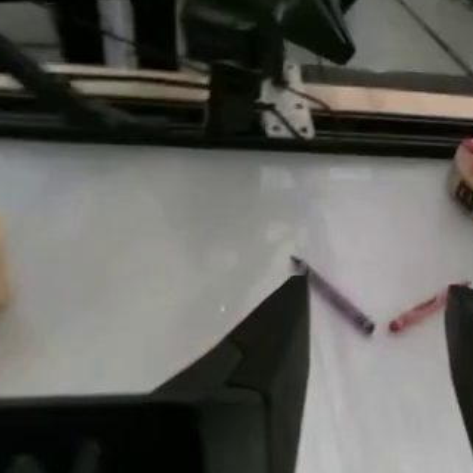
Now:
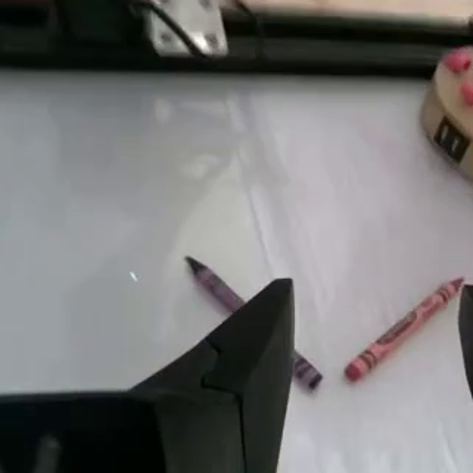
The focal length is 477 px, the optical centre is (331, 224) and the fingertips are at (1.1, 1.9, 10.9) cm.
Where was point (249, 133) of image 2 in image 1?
[326, 191]
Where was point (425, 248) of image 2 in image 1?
[440, 264]
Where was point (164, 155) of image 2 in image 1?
[270, 202]
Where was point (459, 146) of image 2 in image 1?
[472, 200]
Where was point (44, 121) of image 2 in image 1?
[189, 181]
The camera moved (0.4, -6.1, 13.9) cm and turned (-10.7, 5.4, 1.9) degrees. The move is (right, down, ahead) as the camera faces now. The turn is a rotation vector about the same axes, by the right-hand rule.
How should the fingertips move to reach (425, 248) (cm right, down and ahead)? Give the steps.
Match in image 1: (440, 264)
Lens distortion: small
Without the rotation = (440, 264) rotated by (10.7, -5.4, -1.9) degrees = (393, 172)
Parallax in y = 172 - 248 = -76 px
Pixels from centre = 172 - 224 = -52 px
Depth = (focal length × move down - pixels from centre × move ahead) / parallax = (477 × (-6.1) - (-52) × 13.9) / (-76) = (-2909.7 - (-722.8)) / (-76) = -2186.9 / (-76) = 28.8 cm
Right of the camera = (x - centre x) × depth / focal length = (425 - 331) × 28.8 / 477 = 5.7 cm
Down from the camera = (y - centre y) × depth / focal length = (248 - 224) × 28.8 / 477 = 1.4 cm
From the fingertips = (right, down, depth) - fingertips = (5.7, 1.4, 28.8) - (1.1, 1.9, 10.9) = (4.6, -0.5, 17.9) cm
Between the fingers? no
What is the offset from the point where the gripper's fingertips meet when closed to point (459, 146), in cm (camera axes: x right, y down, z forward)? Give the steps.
Match in image 1: (472, 200)
Lens distortion: small
Without the rotation = (472, 200) rotated by (10.7, -5.4, -1.9) degrees = (425, 106)
Parallax in y = 106 - 146 = -40 px
Pixels from centre = 106 - 224 = -118 px
Depth = (focal length × move down - pixels from centre × move ahead) / parallax = (477 × (-6.1) - (-118) × 13.9) / (-40) = (-2909.7 - (-1640.2)) / (-40) = -1269.5 / (-40) = 31.7 cm
Right of the camera = (x - centre x) × depth / focal length = (459 - 331) × 31.7 / 477 = 8.5 cm
Down from the camera = (y - centre y) × depth / focal length = (146 - 224) × 31.7 / 477 = -5.2 cm
From the fingertips = (right, down, depth) - fingertips = (8.5, -5.2, 31.7) - (1.1, 1.9, 10.9) = (7.4, -7.1, 20.8) cm
Between the fingers? no
